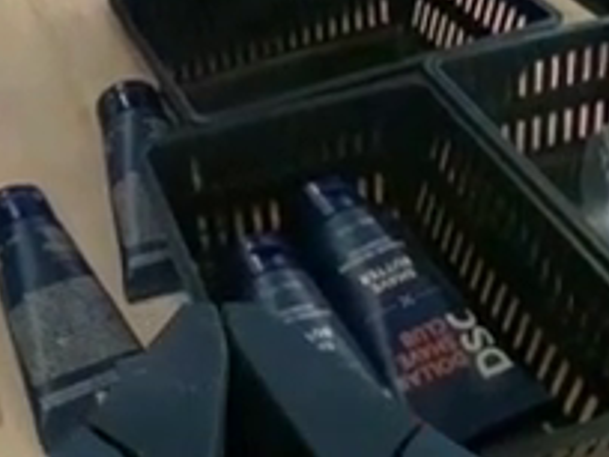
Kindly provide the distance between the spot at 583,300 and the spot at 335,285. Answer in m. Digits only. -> 0.075
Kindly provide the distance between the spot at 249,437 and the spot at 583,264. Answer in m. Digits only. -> 0.214
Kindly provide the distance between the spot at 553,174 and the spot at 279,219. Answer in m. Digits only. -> 0.110
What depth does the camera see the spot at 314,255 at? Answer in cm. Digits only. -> 33.2
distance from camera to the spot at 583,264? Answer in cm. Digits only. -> 28.6
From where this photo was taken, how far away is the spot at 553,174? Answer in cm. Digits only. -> 39.4
